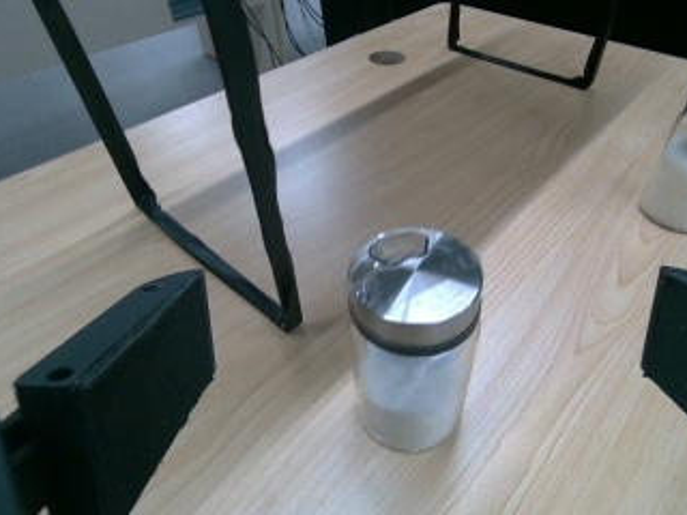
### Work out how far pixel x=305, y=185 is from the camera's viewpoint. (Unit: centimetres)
45.7 centimetres from the camera.

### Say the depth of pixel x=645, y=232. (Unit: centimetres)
Pixel x=645, y=232 sits about 38.0 centimetres away.

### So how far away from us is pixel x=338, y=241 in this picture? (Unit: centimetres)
The camera is 39.8 centimetres from pixel x=338, y=241.

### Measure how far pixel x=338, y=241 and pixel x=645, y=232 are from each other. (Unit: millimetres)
Close to 262 millimetres.

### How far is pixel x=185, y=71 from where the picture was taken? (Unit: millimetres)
It's 2118 millimetres away.

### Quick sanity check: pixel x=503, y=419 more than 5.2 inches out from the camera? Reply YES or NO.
YES

